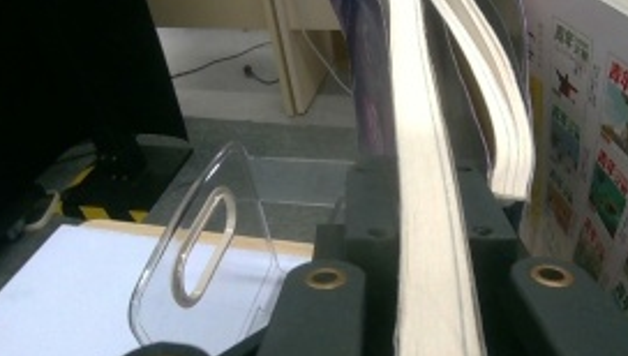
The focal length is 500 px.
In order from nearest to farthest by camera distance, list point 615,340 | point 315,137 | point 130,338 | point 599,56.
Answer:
1. point 615,340
2. point 599,56
3. point 130,338
4. point 315,137

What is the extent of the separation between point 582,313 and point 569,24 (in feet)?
0.462

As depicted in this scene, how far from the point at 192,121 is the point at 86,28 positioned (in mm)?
562

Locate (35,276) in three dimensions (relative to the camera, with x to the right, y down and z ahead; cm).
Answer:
(-24.7, 8.7, 47.5)

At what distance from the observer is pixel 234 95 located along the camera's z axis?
1.959 m

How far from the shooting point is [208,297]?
316 millimetres

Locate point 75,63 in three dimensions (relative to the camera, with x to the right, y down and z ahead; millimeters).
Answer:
(-623, -302, 1371)

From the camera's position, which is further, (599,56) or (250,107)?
(250,107)

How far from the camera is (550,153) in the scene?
217 mm

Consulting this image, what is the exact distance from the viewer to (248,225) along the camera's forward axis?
372 mm

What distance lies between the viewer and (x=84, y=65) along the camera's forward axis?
4.626ft

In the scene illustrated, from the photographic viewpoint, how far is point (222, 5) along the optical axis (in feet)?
5.295

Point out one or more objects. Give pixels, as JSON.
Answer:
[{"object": "thin magazine", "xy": [425, 232]}]

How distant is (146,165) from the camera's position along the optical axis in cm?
161.6

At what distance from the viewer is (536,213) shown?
255mm

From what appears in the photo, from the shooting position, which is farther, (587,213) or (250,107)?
(250,107)

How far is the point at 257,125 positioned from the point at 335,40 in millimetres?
461

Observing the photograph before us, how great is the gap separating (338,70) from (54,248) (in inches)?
61.02
